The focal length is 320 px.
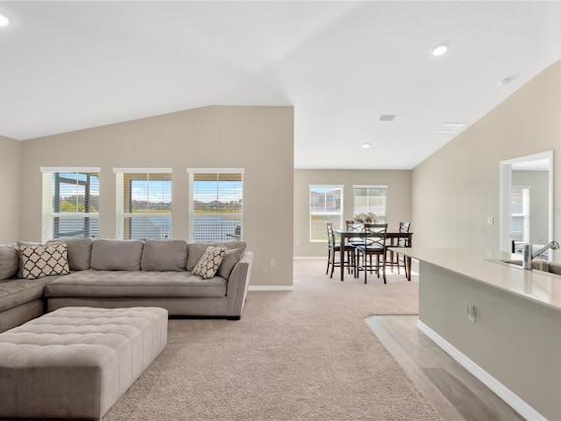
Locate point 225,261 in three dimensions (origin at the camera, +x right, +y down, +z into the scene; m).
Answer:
(-0.64, 0.59, 3.63)

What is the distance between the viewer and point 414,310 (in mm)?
3898

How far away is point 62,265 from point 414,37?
4741 millimetres

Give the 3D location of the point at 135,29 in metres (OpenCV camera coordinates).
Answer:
(-1.32, -1.65, 2.85)

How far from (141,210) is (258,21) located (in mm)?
3411

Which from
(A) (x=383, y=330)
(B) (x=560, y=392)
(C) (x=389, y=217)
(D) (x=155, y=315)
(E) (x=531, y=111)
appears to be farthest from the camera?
(C) (x=389, y=217)

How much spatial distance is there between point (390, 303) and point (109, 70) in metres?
4.41

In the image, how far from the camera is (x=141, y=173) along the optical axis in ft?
16.4

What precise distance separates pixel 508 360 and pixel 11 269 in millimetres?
4747

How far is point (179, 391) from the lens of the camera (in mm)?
2067

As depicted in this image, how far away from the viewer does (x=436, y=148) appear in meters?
6.67

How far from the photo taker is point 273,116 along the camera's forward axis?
4.90 meters

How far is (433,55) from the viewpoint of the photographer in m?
3.65

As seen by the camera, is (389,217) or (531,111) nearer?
(531,111)

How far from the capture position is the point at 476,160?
5496mm

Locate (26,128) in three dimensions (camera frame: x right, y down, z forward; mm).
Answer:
(-3729, -1194, 4546)

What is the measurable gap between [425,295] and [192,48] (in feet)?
11.4

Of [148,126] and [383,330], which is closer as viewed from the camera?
[383,330]

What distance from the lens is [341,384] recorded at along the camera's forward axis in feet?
7.19

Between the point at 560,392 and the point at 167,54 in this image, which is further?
the point at 167,54

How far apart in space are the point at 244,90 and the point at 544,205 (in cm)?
773

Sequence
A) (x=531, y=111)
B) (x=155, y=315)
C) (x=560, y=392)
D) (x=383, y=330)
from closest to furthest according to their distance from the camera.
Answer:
(x=560, y=392)
(x=155, y=315)
(x=383, y=330)
(x=531, y=111)

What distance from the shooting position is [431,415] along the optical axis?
73.2 inches
